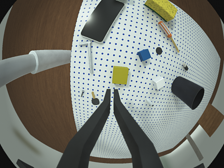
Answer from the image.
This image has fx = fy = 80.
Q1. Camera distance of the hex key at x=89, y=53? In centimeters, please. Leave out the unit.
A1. 18.7

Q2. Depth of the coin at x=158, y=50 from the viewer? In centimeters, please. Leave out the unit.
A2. 18.6

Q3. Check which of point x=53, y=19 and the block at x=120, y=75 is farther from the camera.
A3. point x=53, y=19

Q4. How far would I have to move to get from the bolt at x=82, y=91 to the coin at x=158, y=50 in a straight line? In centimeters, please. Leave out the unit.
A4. 25.6

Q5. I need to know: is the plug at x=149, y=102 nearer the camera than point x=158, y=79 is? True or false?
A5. False

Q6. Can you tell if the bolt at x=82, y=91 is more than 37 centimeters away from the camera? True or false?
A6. False

